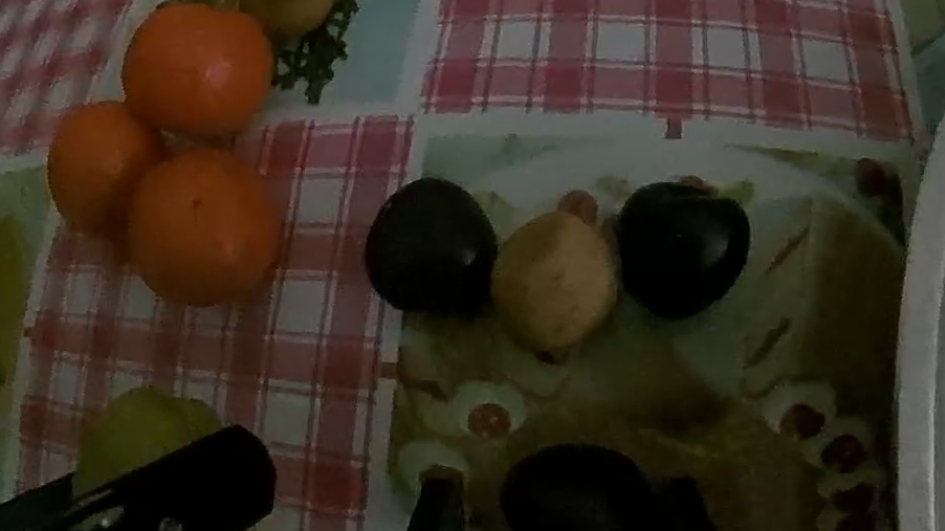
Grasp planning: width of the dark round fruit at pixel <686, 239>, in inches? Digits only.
1
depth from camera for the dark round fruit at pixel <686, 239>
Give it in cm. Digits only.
12
